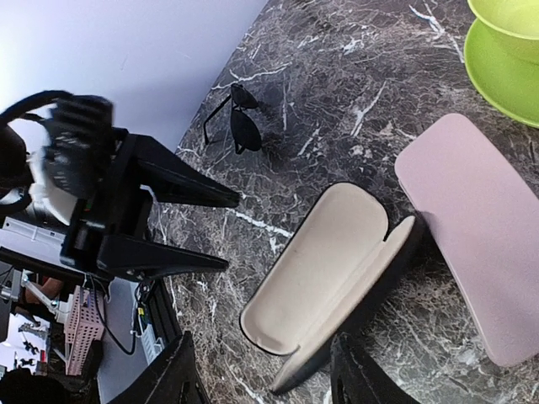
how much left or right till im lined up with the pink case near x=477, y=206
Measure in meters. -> Right: 0.128 m.
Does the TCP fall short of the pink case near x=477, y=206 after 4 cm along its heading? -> Yes.
